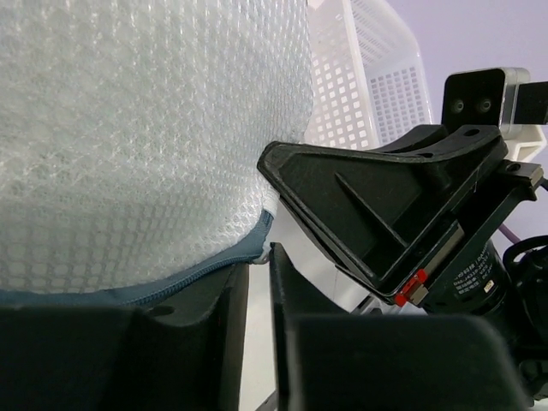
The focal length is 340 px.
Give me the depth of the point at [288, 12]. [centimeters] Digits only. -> 11.7
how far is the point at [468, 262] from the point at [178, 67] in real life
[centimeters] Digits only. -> 15.3
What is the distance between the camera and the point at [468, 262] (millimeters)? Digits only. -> 160
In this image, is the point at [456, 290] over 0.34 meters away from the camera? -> No
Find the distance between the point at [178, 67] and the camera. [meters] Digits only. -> 0.089
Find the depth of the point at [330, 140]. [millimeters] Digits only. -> 384
